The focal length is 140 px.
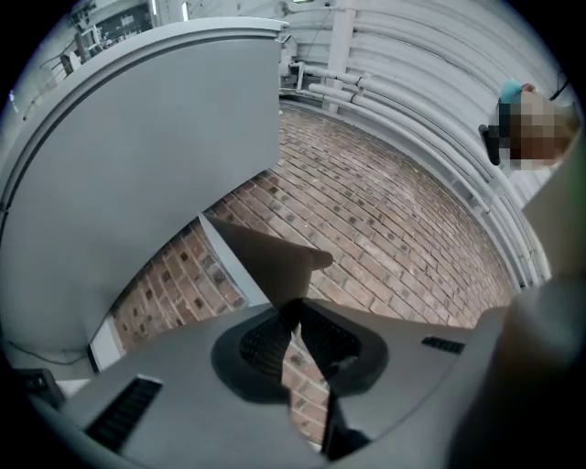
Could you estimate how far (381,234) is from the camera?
53.3 cm

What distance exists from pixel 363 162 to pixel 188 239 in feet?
3.363

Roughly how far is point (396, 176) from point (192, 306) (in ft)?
4.007

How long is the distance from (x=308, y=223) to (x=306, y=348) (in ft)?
1.409

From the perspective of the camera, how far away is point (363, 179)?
2.247ft

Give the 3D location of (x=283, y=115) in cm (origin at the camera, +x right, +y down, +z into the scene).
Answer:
(-9.4, -108.8, 104.9)

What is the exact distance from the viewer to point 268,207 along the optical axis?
563mm

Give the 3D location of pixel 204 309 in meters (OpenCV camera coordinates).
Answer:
(-0.288, 0.246, 0.370)

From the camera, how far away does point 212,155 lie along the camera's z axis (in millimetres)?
351

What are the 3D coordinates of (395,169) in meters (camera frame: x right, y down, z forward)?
(0.690, -0.433, 0.768)

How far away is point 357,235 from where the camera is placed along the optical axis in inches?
20.66

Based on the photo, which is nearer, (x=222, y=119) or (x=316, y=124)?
(x=222, y=119)

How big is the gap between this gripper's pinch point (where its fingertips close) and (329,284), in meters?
0.364

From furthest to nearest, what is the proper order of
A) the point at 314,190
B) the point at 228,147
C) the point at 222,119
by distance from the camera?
the point at 314,190 → the point at 228,147 → the point at 222,119

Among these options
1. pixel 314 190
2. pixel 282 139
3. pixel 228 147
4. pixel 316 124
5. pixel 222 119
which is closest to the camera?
pixel 222 119

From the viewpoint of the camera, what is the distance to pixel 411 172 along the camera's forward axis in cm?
78.5

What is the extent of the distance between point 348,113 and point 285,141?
109.3 centimetres

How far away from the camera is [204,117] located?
25.6 centimetres

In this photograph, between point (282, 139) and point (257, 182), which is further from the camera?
point (282, 139)

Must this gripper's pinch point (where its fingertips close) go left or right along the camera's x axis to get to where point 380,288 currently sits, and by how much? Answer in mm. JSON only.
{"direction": "right", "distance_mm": 306}

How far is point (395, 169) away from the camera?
77.4 centimetres

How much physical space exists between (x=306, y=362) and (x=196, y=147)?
0.692 meters

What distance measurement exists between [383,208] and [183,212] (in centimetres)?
83.2

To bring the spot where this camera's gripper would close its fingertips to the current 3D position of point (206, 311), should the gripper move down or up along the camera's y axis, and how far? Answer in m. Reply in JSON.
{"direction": "down", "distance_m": 0.199}

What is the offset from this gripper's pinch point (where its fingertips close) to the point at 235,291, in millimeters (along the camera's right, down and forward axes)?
(-194, 134, 297)

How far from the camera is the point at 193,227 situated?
1.624 ft
